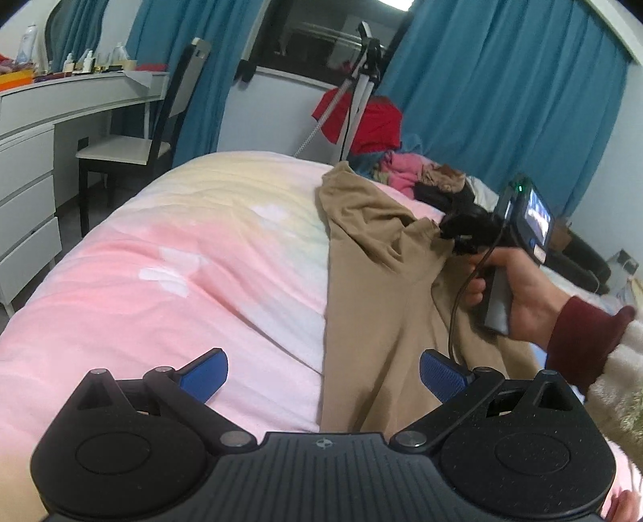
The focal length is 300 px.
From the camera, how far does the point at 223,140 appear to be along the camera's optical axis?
1555 millimetres

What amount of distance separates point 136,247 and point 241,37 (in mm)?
1539

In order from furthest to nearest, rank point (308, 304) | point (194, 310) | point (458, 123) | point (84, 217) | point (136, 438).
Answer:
1. point (458, 123)
2. point (84, 217)
3. point (308, 304)
4. point (194, 310)
5. point (136, 438)

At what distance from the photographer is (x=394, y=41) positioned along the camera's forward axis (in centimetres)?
126.2

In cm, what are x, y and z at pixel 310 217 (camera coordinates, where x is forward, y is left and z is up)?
(37.3, 1.6, 7.6)

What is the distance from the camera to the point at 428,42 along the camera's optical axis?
3.708 ft

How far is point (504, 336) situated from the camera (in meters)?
0.264

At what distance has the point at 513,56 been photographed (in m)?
1.077

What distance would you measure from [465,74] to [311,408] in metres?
1.739

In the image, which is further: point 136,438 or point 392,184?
point 392,184

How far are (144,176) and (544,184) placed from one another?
2282mm

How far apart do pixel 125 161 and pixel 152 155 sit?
128mm

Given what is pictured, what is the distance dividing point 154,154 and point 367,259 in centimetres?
109.9

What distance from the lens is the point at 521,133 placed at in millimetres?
1381

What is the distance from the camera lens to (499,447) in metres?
0.051

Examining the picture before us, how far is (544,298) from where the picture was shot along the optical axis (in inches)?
8.84

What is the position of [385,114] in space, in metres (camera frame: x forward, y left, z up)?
(1.120, -0.265, 0.691)

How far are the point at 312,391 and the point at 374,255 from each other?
0.173 meters

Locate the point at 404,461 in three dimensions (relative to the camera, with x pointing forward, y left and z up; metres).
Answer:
(0.052, -0.017, -0.038)

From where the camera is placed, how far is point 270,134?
1.542m

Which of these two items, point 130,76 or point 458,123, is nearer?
point 130,76

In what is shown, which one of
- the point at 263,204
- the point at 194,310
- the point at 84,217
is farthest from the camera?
the point at 84,217

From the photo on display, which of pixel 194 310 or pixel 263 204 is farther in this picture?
pixel 263 204
